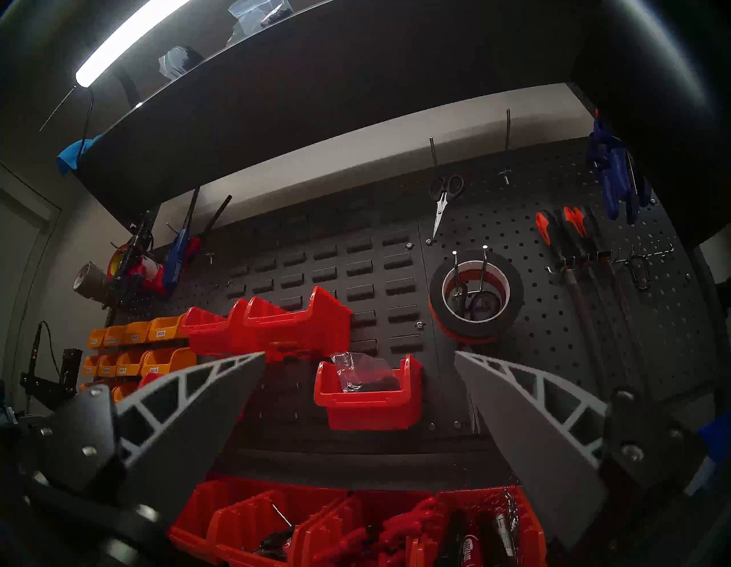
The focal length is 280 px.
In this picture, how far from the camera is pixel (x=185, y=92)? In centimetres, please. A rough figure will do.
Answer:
54 cm.
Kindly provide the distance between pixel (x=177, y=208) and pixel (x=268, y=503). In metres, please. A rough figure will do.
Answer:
1.12 m.
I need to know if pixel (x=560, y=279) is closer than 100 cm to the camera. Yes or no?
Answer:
Yes.
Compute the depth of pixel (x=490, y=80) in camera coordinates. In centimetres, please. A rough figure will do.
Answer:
57 cm.
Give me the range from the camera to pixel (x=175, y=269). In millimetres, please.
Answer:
557 mm.
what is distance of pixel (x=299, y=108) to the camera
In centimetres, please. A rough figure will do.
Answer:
62 cm.
